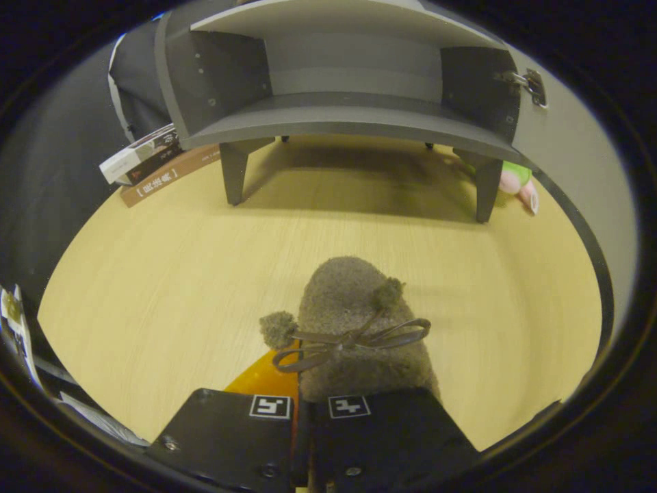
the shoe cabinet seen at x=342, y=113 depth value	0.200 m.
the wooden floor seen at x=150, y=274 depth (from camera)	0.197 m.
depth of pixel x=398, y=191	0.298 m.
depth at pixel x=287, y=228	0.248 m.
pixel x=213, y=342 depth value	0.147 m.
